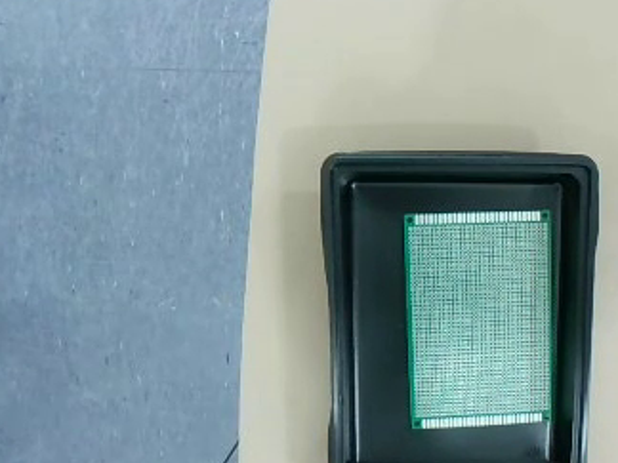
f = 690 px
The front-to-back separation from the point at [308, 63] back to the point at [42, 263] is 37.0 inches.
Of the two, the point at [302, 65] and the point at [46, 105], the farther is the point at [46, 105].
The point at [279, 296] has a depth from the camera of 14.7 inches.
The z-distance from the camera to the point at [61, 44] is 50.1 inches.
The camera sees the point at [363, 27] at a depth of 14.2 inches.
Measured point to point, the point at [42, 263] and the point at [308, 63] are 42.8 inches apart.
